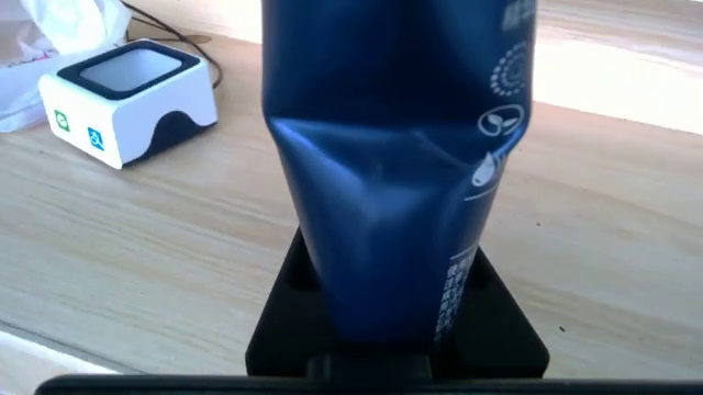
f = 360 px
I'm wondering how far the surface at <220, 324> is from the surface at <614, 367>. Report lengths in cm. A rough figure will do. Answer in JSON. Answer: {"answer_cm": 23}
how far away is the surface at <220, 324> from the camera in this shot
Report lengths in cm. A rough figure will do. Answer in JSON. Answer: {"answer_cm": 20}
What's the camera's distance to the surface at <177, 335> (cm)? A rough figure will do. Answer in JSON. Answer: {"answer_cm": 19}
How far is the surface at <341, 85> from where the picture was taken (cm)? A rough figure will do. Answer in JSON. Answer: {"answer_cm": 5}
